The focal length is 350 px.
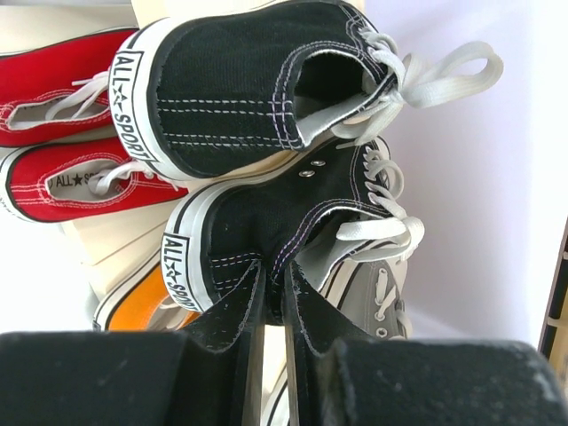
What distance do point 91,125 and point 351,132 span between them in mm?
202

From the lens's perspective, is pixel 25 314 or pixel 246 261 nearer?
pixel 246 261

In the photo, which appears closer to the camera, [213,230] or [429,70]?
[213,230]

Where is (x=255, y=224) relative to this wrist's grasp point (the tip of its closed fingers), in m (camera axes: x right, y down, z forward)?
(-0.008, -0.016, -0.004)

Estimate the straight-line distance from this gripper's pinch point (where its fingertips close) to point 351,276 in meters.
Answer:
0.197

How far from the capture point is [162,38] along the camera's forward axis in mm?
116

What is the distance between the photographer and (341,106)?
0.161 m

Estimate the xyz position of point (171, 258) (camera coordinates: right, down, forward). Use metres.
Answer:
(-0.048, 0.018, 0.148)

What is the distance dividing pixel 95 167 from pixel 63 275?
5.52 inches

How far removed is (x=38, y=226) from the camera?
32.4 cm

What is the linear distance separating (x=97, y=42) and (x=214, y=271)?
25.9 cm

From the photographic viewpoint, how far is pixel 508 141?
0.382 meters

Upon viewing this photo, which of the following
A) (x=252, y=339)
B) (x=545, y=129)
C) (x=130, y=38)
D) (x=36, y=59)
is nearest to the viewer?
(x=252, y=339)

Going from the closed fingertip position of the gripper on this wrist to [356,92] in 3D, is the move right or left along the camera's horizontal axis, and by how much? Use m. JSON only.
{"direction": "right", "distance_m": 0.039}

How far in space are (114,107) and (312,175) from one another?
9.6cm

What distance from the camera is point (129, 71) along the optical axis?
115mm

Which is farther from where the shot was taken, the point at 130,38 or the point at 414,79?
the point at 414,79

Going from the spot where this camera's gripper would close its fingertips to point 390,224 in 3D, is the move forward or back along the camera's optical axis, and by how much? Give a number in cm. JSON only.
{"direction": "forward", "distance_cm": 2.3}

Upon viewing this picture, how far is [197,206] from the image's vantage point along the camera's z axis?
0.148 m

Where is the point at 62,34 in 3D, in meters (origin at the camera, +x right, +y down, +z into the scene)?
(-0.191, -0.157, 0.296)

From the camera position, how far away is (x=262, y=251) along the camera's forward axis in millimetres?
140

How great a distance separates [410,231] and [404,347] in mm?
156

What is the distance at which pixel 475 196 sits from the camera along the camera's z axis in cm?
41.7

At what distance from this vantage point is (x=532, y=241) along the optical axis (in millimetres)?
393

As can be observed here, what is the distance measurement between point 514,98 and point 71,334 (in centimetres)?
45.1

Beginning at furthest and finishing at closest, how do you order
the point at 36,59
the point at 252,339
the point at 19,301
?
the point at 19,301
the point at 36,59
the point at 252,339

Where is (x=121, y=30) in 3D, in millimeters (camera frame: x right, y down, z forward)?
(-149, -169, 314)
